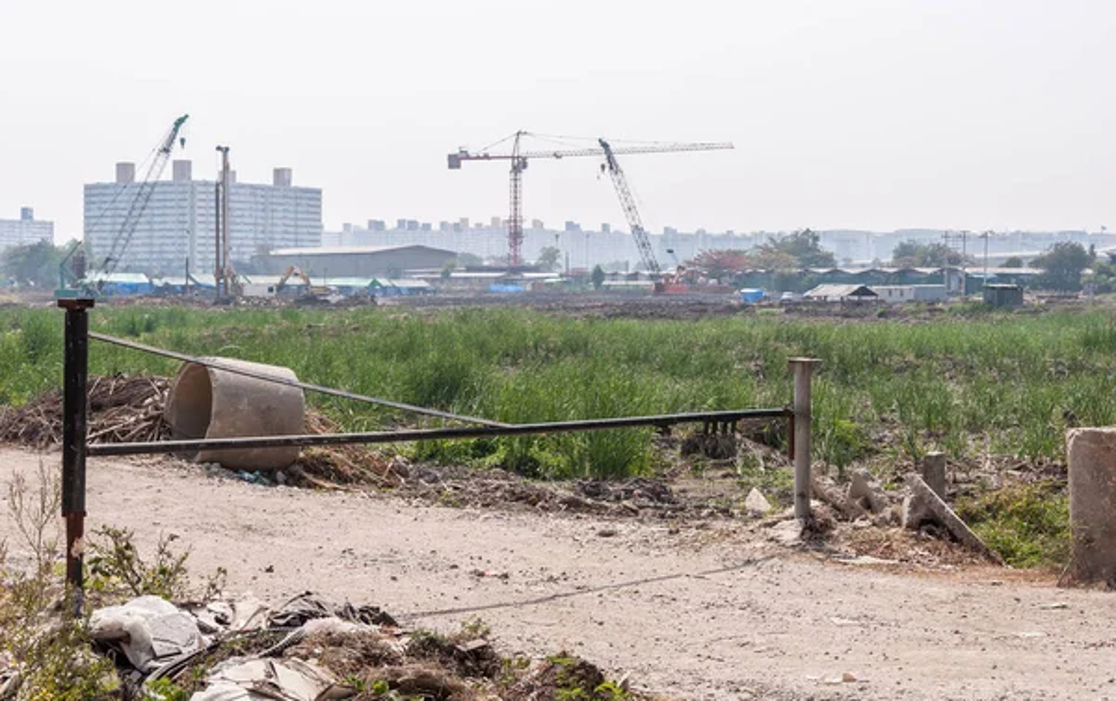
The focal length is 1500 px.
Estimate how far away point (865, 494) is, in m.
10.93
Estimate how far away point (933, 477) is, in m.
11.54
